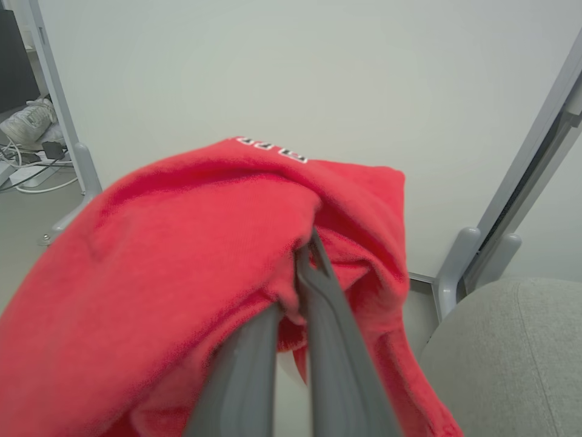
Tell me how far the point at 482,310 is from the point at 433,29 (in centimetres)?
40.3

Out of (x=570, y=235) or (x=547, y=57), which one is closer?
(x=547, y=57)

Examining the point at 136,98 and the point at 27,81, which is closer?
the point at 136,98

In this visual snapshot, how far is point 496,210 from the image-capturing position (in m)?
0.564

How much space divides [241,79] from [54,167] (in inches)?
36.96

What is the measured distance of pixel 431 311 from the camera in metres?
0.719

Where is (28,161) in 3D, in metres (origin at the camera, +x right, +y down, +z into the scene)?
(-0.947, -0.205, 1.048)

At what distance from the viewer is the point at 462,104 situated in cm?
47.3

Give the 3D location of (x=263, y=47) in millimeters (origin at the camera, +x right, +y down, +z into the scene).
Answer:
(-48, -295, 506)

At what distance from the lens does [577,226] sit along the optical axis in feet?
1.758

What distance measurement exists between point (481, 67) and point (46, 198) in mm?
1207

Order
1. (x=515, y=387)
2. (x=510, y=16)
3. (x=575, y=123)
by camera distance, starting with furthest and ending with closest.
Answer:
(x=575, y=123) > (x=510, y=16) > (x=515, y=387)

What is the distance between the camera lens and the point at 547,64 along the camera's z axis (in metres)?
0.411

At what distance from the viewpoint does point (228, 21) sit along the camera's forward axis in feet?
1.633

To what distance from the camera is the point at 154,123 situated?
2.152ft

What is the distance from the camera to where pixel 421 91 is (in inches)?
18.90

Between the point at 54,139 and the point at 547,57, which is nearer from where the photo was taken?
the point at 547,57

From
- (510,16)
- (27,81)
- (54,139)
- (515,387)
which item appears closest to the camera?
(515,387)

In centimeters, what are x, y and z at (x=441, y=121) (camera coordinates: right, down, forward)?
(25.6, -16.5, 49.7)

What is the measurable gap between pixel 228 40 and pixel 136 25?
0.615ft

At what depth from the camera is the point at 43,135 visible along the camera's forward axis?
111.6cm

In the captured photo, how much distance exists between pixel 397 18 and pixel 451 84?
13.2 centimetres

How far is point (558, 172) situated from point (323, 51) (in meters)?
0.458
